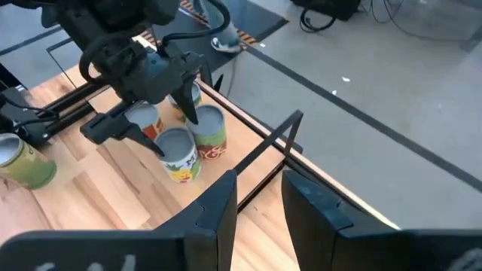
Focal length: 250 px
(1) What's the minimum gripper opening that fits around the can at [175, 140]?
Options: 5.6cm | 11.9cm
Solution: 5.6cm
